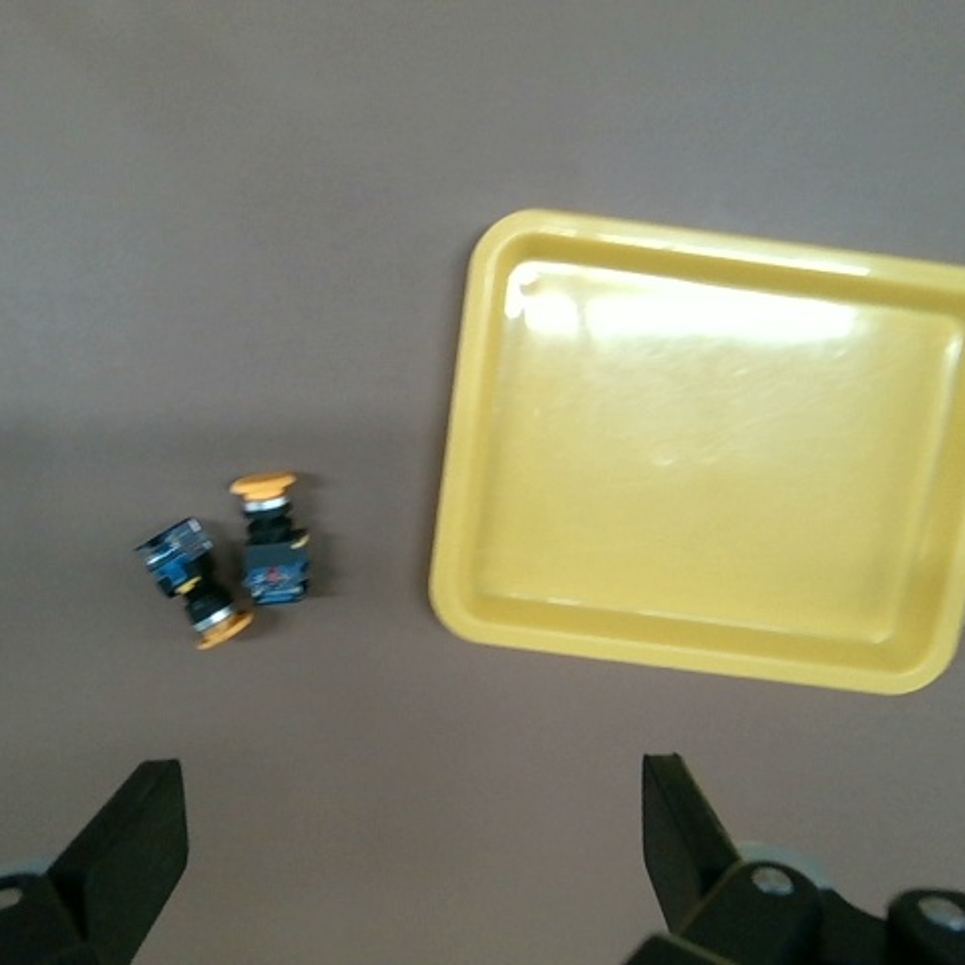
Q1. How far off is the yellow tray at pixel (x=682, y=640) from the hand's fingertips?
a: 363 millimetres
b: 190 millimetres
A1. a

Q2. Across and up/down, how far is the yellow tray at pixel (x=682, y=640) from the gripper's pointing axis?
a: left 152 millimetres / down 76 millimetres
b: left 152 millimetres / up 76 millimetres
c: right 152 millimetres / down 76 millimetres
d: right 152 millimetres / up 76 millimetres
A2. c

